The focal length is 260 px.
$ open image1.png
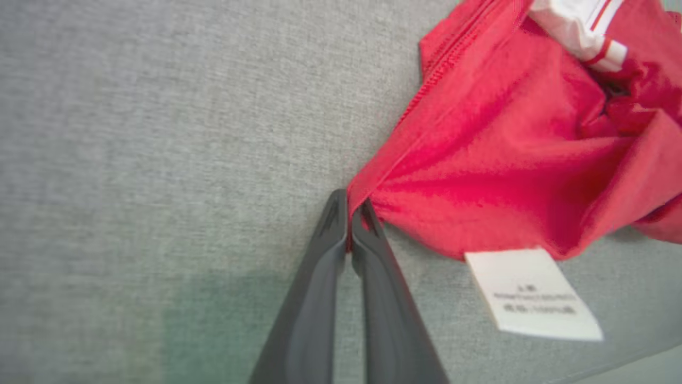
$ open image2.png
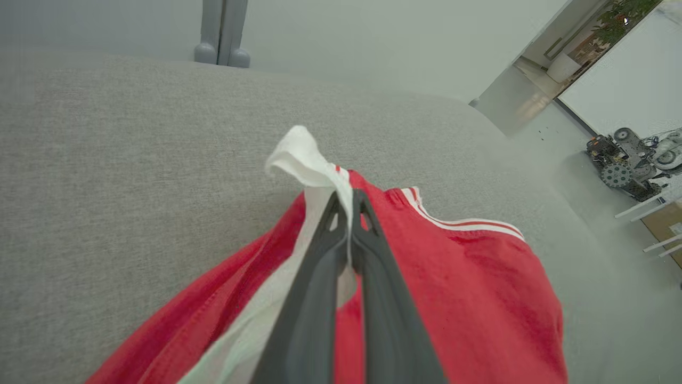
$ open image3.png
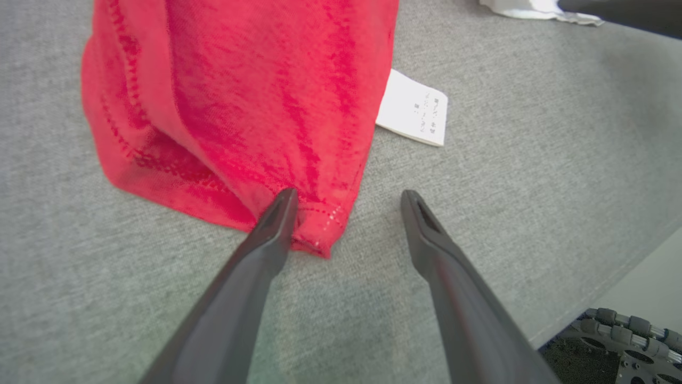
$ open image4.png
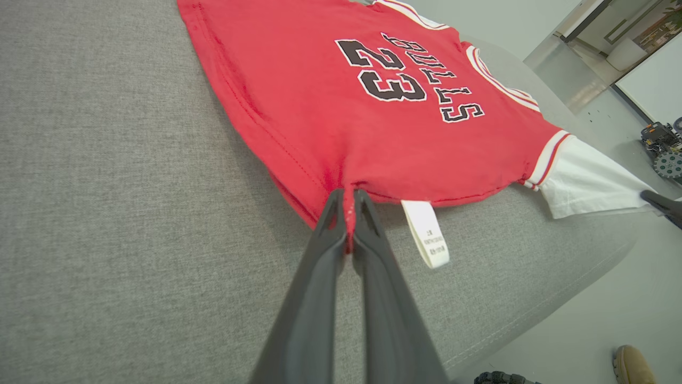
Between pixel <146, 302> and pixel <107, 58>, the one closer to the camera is pixel <146, 302>.
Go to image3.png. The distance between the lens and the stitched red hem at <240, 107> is 0.098 meters.
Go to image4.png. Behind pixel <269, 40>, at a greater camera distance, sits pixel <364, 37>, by 0.075 meters.
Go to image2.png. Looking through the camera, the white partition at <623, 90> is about 2.656 meters away.
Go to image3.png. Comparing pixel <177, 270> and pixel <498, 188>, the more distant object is pixel <498, 188>.
